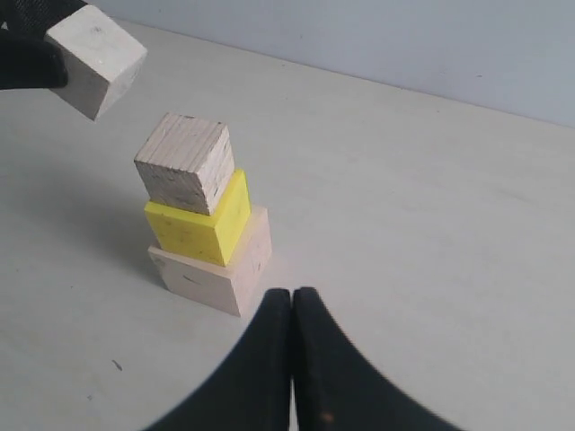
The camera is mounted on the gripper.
The estimated depth of the spot at pixel <340, 286> from the camera is 17.5 inches.
The range from the camera to the spot at pixel <484, 69> is 22.2 inches.
The scene depth at the spot at pixel <14, 290> is 18.1 inches.
The scene depth at the spot at pixel <258, 302> is 17.3 inches.
The range from the camera to the spot at pixel <398, 328> is 16.4 inches.
The spot at pixel <232, 89> and the spot at pixel <258, 302> are 13.5 inches apart.
Between the spot at pixel <135, 398> and the spot at pixel <232, 89>, the one that lies farther from the camera is the spot at pixel <232, 89>.
